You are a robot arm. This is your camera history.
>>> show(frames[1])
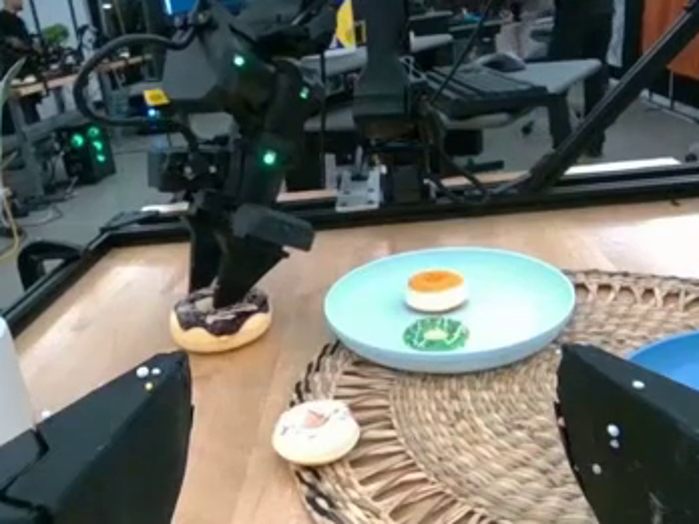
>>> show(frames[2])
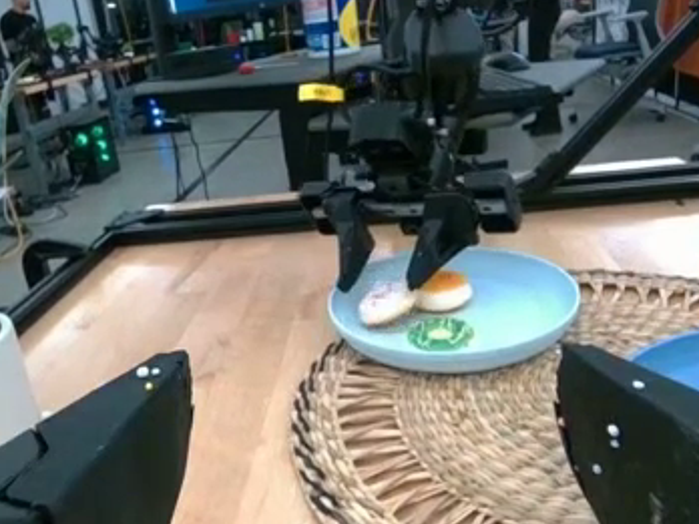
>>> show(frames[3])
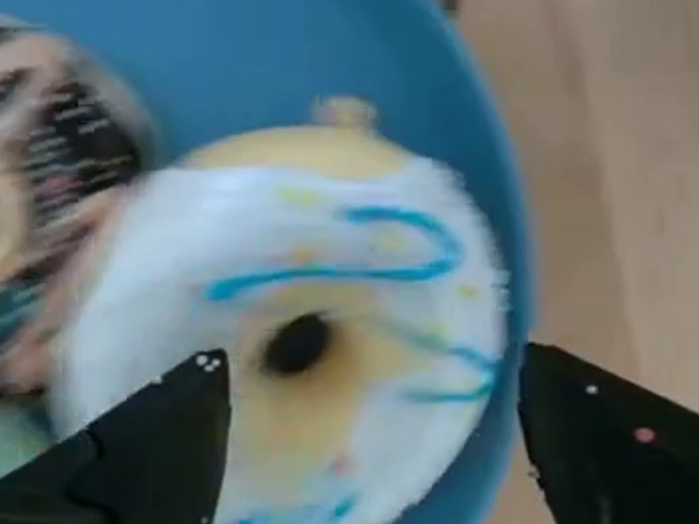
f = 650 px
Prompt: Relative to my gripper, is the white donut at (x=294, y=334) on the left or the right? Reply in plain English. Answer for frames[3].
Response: The white donut at (x=294, y=334)? left.

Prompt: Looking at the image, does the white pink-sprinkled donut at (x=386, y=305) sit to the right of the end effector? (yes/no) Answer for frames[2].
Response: Yes

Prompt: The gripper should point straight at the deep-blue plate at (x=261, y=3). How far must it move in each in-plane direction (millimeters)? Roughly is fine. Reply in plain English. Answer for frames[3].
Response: 20mm to the left and 57mm up.

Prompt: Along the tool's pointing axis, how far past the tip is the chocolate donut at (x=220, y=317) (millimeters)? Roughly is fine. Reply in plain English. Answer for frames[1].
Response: 363mm forward.

